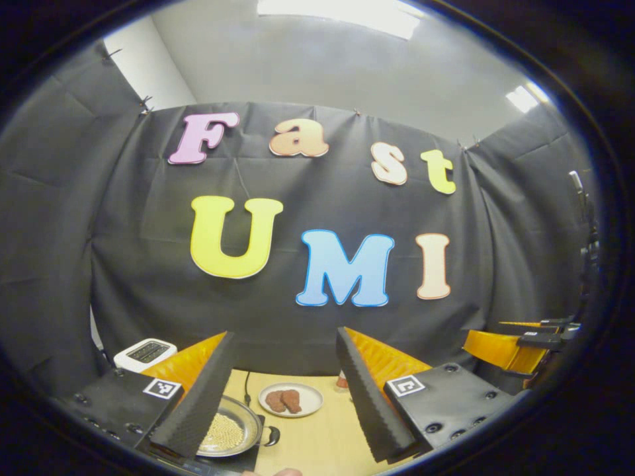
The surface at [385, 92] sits 48 inches from the camera.
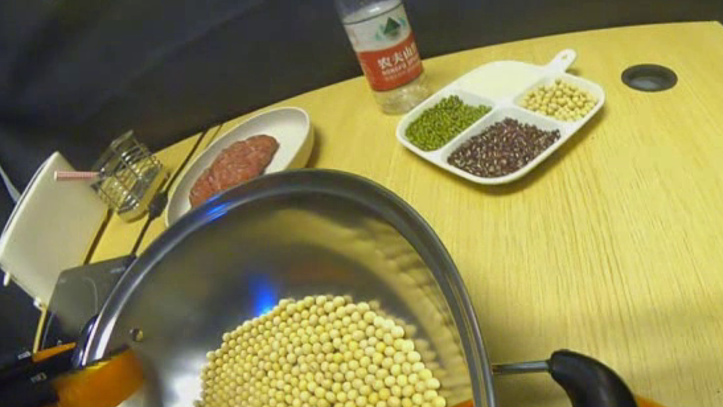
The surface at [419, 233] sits 6 inches from the camera.
